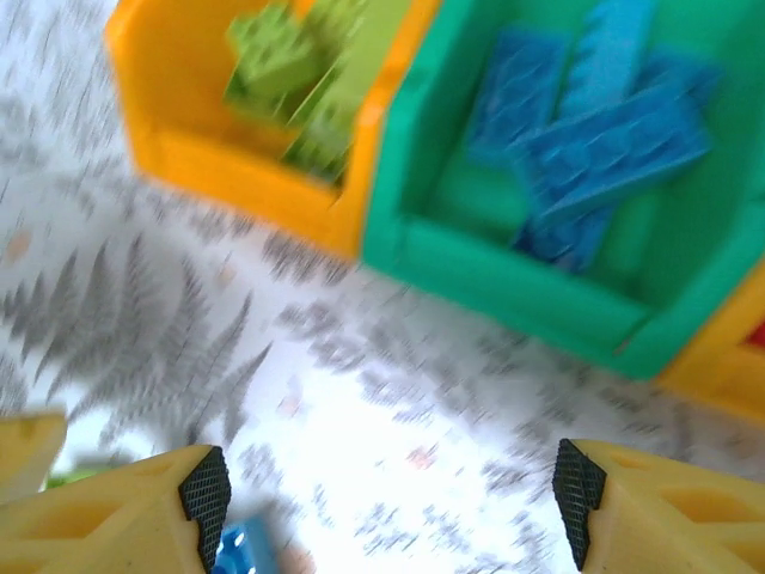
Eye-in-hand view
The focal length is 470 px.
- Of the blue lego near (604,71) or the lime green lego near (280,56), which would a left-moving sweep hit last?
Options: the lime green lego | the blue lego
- the lime green lego
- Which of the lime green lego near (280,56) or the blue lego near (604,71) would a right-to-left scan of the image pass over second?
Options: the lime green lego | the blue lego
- the lime green lego
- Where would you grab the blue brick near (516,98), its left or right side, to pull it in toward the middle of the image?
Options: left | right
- left
